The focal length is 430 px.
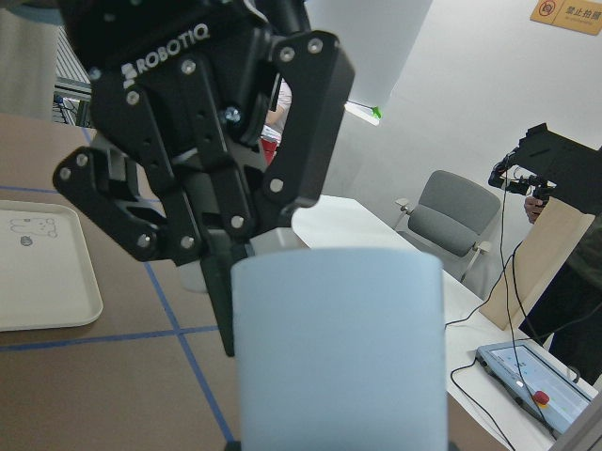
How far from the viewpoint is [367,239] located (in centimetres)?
151.4

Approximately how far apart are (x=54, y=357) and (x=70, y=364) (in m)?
0.02

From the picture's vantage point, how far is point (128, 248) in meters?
0.18

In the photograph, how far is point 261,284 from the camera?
0.366ft

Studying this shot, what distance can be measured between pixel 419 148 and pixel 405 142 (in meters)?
0.14

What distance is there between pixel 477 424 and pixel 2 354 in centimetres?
66.2

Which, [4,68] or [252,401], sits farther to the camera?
[4,68]

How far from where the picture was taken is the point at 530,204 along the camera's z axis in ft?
4.25

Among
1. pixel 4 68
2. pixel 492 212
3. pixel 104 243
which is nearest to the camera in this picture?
pixel 104 243

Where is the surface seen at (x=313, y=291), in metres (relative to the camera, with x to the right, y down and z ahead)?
(0.003, 0.016, 0.102)

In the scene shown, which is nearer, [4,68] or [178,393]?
[178,393]

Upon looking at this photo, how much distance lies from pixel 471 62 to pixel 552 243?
79.32 inches

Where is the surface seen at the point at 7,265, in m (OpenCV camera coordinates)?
(-0.413, 0.058, 0.607)

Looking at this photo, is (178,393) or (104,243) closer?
(178,393)

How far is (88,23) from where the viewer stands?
0.18 meters

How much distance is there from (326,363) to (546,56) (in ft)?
9.56

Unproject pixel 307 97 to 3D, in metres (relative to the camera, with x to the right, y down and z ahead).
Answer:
(0.002, -0.044, 0.151)

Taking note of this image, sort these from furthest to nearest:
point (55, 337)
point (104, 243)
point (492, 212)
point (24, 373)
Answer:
point (492, 212) → point (104, 243) → point (55, 337) → point (24, 373)

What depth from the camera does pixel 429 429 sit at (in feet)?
0.35

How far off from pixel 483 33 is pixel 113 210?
121.82 inches

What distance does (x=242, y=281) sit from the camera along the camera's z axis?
12.0 centimetres

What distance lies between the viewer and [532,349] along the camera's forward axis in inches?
45.97

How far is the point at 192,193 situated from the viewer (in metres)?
0.17
